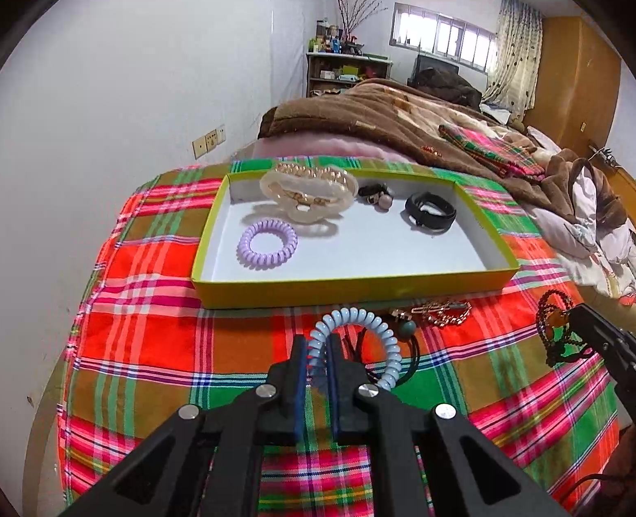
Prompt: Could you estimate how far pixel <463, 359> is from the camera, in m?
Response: 0.153

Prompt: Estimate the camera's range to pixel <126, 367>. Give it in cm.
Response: 12.7

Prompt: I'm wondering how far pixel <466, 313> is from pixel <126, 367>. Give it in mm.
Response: 266

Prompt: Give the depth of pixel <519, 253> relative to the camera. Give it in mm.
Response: 242

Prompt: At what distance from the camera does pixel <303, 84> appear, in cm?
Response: 183.9

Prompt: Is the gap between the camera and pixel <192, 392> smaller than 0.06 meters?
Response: No.

